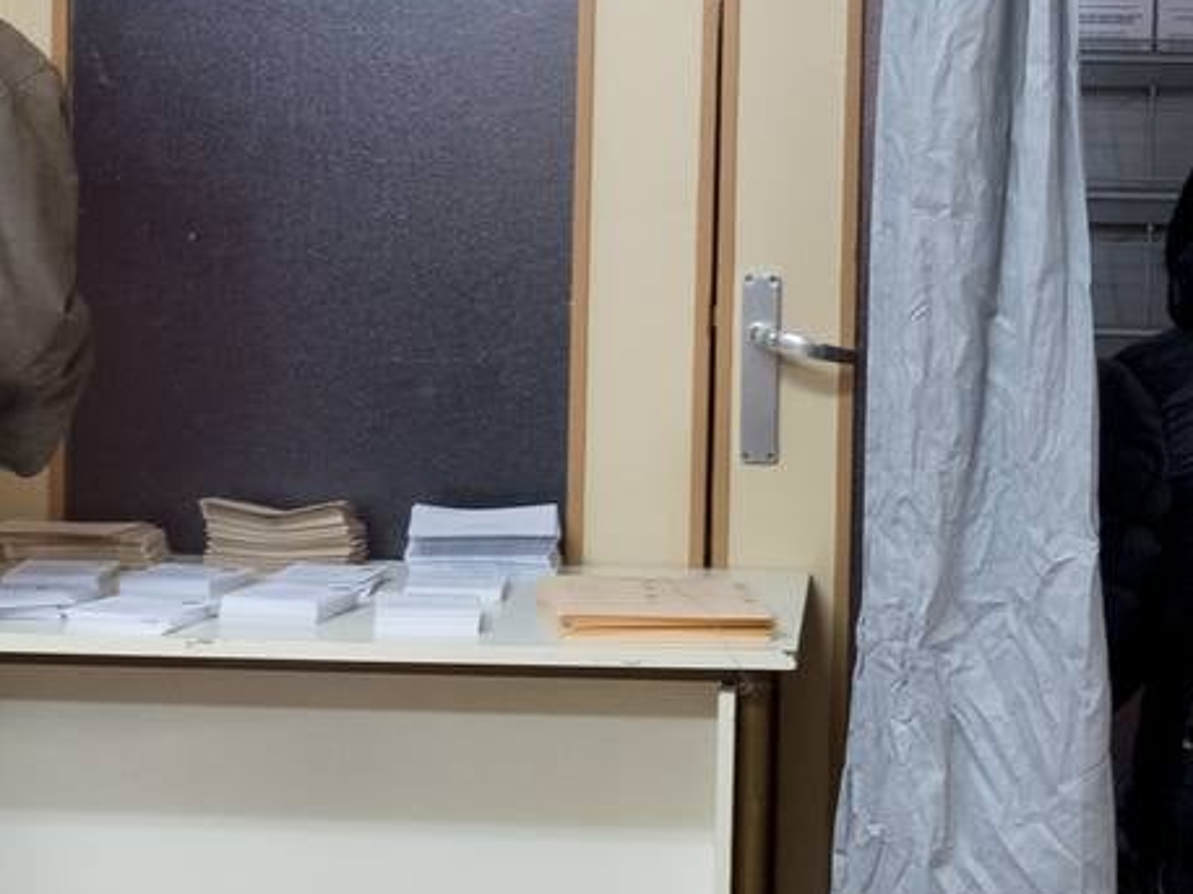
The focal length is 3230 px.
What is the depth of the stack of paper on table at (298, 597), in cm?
343.8
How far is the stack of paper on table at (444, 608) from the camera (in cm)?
339.8
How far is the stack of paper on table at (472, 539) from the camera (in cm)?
391.6
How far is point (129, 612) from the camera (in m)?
3.398
